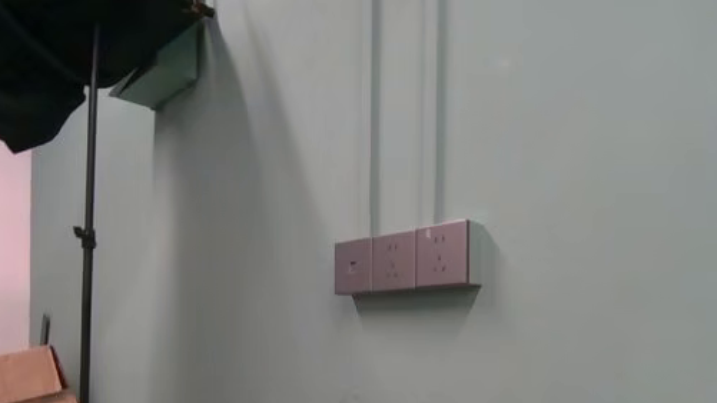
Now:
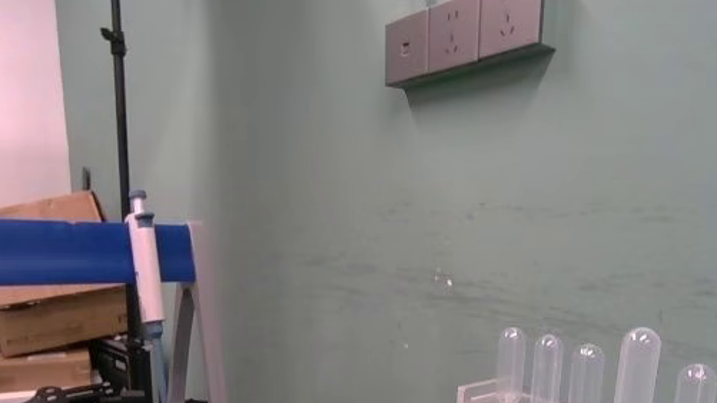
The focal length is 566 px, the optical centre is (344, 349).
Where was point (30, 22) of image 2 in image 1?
[6, 182]
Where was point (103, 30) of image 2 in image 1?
[76, 229]
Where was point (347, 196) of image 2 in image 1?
[300, 382]
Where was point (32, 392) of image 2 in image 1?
out of view
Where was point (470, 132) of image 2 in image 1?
[411, 342]
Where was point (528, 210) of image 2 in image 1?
out of view
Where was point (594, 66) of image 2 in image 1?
[514, 304]
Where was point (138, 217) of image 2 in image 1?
out of view
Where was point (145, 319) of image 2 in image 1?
out of view
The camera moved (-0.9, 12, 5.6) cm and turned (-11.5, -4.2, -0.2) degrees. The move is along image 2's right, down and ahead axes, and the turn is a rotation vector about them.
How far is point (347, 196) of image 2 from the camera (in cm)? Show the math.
Match in image 1: (300, 382)
Lens distortion: small
Without the rotation = (300, 382) rotated by (11.5, 4.2, 0.2) degrees = (342, 268)
Parallax in y = 268 - 196 = 72 px
Pixels from centre = 268 - 349 = -81 px
Depth = (focal length * move down - pixels from centre * move ahead) / parallax = (566 * 12 - (-81) * 5.6) / 72 = (6792 - (-453.6)) / 72 = 7245.6 / 72 = 100.6 cm
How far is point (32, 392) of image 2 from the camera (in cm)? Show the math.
Match in image 1: out of view, so can't triangulate
Depth by eye: about 162.6 cm
